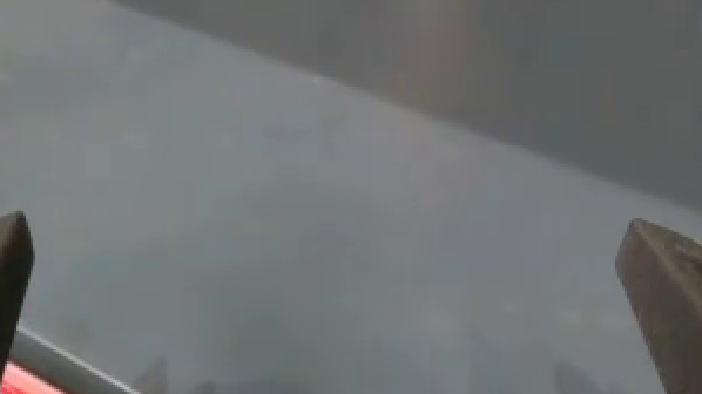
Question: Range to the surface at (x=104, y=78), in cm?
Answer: 25.7

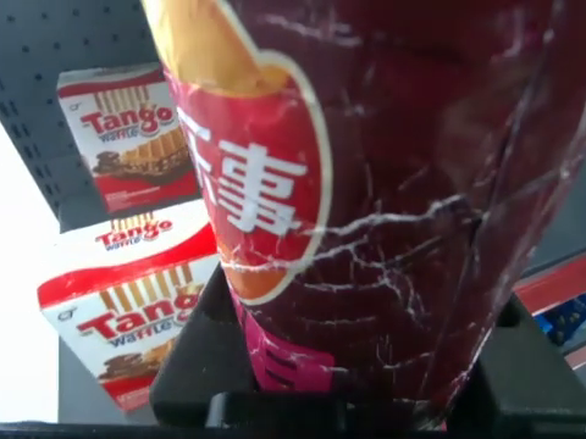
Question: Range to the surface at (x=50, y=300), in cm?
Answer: 19.4

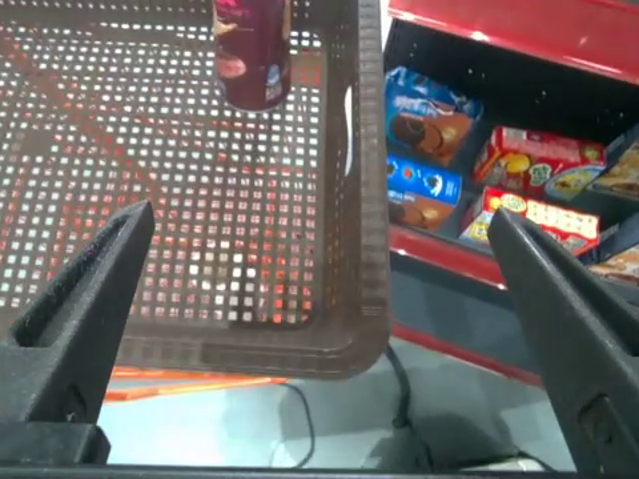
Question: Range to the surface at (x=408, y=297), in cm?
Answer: 108.0

